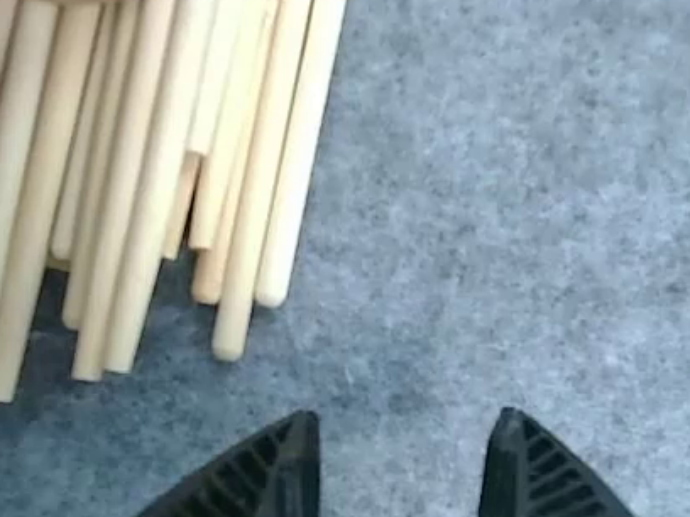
Measured from the camera, is the point at 310,441 farther than the point at 643,325?
=> no
What's the distance to the point at 257,254 from the camera position in millimeters?
=> 130 millimetres
Has the point at 205,345 got more than 300 millimetres of space between it and the camera?
=> no
How much distance separates the camera from the point at 164,330 in millimeters?
=> 132 millimetres
